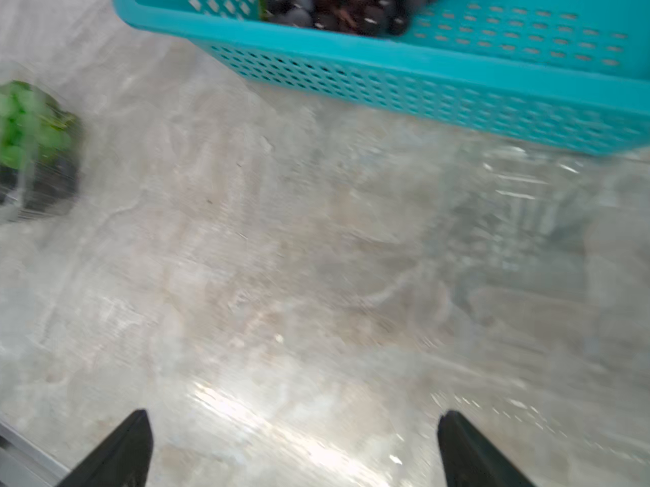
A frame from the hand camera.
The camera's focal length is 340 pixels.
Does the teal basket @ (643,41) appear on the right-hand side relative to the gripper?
Yes.
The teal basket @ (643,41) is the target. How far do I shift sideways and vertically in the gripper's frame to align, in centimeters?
22.8 centimeters right, 9.5 centimeters up.
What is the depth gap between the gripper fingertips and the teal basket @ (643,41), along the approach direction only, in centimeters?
20.4 centimeters.
